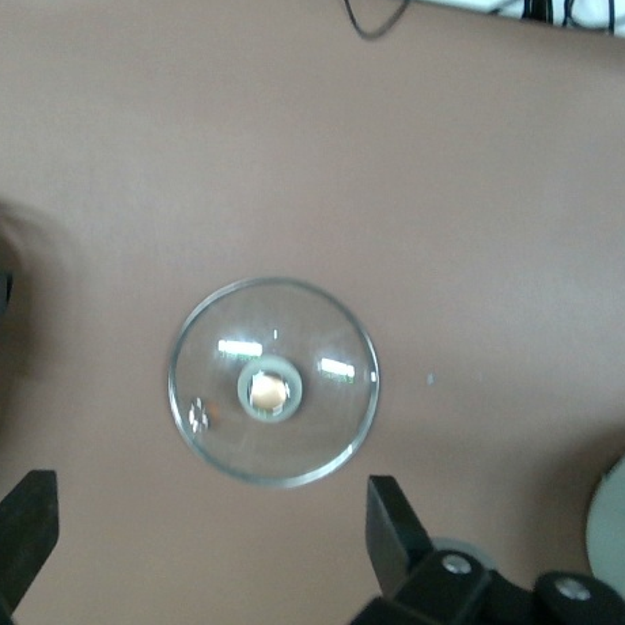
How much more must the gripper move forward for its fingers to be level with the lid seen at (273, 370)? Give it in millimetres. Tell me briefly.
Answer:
About 427 mm.
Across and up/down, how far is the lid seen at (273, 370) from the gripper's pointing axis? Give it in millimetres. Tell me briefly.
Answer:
You'd move 41 mm right and 49 mm down.
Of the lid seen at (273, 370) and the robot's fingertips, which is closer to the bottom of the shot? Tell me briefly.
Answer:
The robot's fingertips are closer to the bottom edge than the lid seen at (273, 370).
